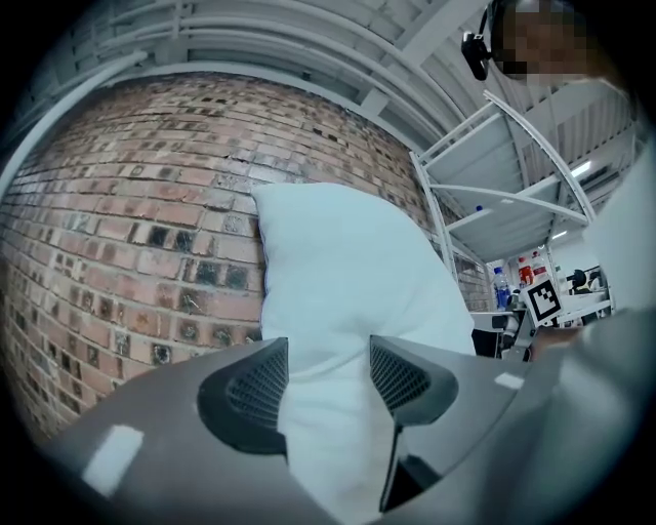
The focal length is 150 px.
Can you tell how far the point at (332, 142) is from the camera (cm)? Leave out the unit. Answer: 59.3
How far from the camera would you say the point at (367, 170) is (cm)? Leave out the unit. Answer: 63.1
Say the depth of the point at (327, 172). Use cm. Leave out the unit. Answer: 51.2
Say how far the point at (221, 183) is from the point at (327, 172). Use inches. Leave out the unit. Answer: 13.7
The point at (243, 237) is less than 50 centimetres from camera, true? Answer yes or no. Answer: yes
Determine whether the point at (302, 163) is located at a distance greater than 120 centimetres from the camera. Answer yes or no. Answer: no
